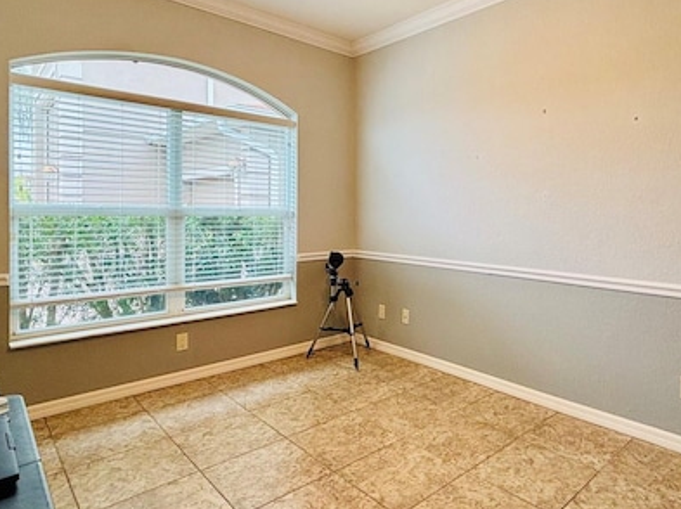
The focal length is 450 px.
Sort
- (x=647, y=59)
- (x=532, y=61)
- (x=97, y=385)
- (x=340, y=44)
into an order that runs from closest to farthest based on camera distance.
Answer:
(x=647, y=59)
(x=532, y=61)
(x=97, y=385)
(x=340, y=44)

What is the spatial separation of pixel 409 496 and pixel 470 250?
5.63 ft

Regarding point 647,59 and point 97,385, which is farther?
point 97,385

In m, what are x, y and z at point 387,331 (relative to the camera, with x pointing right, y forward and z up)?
(0.46, 3.99, -0.66)

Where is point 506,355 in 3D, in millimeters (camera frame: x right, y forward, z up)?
(1170, 2981, -694)

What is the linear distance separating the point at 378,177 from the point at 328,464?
239 centimetres

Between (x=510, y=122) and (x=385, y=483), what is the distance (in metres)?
2.27

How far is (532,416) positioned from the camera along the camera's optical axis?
2653mm

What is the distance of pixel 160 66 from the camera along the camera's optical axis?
10.9 feet

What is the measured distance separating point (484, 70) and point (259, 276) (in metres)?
2.42

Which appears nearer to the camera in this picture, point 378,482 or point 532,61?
point 378,482

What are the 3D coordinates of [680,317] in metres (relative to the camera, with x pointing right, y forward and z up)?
(1.79, 2.08, -0.34)

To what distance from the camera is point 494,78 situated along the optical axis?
290 centimetres

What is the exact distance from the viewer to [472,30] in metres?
3.02

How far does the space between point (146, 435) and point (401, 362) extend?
1.80 metres

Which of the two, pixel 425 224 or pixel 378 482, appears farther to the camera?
pixel 425 224

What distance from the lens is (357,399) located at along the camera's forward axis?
3.07 meters

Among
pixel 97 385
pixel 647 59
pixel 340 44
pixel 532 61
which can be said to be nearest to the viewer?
pixel 647 59

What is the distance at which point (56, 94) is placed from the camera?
3.00m

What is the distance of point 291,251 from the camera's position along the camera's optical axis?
4.02 meters

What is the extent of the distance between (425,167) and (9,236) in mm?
2662

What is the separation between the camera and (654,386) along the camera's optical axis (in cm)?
221

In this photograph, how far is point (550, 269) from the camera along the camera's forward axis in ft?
8.76
